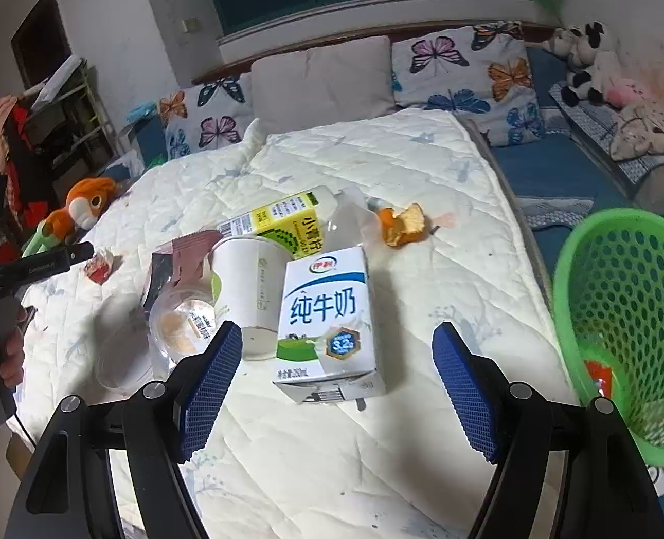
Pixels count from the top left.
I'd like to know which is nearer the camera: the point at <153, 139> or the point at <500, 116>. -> The point at <500, 116>.
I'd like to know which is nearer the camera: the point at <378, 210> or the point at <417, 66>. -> The point at <378, 210>.
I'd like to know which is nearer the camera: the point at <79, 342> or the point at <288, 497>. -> The point at <288, 497>.
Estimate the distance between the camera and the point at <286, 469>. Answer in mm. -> 176 mm.
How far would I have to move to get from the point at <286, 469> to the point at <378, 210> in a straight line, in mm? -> 272 mm.
